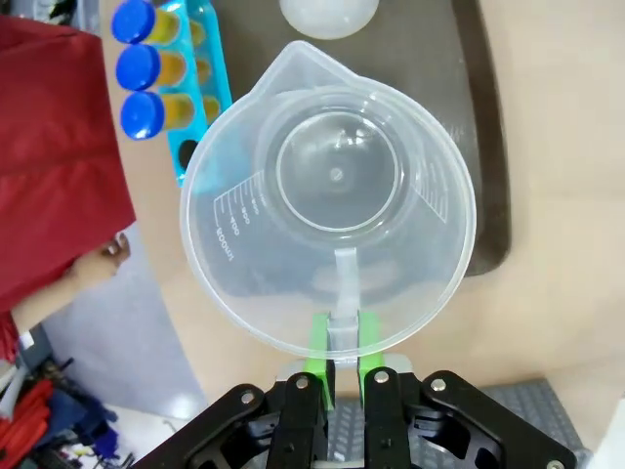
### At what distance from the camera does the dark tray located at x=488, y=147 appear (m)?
approx. 0.264 m

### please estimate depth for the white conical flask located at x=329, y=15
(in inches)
approx. 9.5 in

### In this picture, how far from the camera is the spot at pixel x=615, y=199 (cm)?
approx. 26.3 cm

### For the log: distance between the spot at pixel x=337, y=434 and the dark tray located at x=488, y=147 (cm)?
approx. 32.0 cm

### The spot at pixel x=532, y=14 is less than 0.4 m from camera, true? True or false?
true

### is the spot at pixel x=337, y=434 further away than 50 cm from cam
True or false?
false

